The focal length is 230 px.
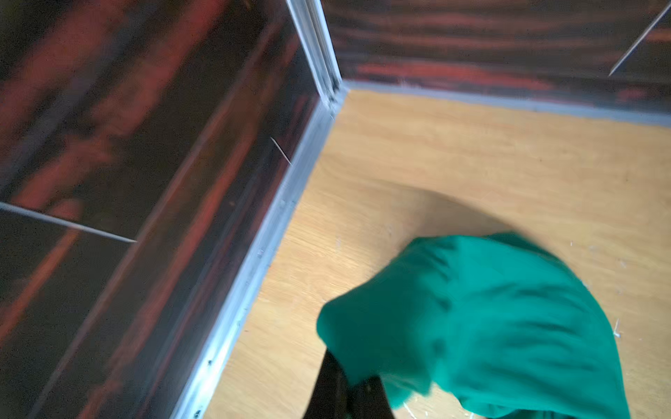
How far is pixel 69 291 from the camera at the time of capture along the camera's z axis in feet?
0.737

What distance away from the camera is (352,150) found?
0.429 m

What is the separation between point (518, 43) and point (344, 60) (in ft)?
0.894

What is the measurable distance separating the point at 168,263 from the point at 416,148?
40.4 cm

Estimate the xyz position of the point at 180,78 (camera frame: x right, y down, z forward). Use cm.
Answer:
(-17.8, -13.8, 26.3)

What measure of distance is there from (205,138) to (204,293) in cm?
22.7

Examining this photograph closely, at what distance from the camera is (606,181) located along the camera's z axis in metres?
0.320

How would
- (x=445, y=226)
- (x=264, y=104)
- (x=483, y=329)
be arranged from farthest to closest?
(x=264, y=104)
(x=445, y=226)
(x=483, y=329)

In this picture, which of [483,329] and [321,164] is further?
[321,164]

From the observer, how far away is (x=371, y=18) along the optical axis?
366 mm

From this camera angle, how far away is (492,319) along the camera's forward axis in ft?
0.812

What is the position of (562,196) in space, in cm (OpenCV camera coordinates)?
(31.1, -1.7, 32.6)

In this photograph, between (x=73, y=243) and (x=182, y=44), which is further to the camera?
(x=182, y=44)

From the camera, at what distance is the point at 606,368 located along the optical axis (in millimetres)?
215

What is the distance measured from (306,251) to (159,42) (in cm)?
29.5

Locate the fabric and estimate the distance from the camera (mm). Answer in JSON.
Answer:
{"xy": [490, 327], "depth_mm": 246}

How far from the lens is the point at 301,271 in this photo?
14.58 inches

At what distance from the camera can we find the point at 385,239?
1.173ft
